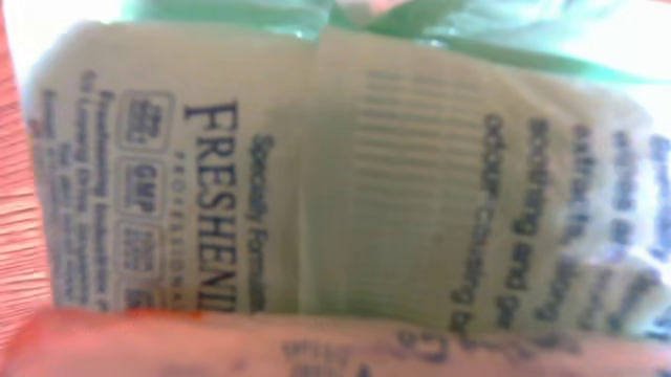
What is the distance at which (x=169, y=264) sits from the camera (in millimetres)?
78

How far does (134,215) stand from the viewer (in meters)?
0.078

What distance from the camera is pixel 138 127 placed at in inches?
2.99

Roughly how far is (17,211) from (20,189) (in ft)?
0.047

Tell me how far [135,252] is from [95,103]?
0.036m

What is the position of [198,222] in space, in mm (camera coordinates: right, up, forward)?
(-32, -8, 78)

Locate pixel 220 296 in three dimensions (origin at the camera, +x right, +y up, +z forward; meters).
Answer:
(-0.027, -0.025, 0.079)

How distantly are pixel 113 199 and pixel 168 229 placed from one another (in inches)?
0.57

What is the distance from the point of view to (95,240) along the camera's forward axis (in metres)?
0.079

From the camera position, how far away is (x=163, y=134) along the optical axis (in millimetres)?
76

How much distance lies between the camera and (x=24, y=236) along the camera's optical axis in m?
0.214

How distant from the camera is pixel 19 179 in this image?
0.689ft

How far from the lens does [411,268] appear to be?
0.073 metres

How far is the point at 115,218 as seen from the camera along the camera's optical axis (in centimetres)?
7.8

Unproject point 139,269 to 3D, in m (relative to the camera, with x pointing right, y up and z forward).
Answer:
(-0.045, -0.018, 0.078)
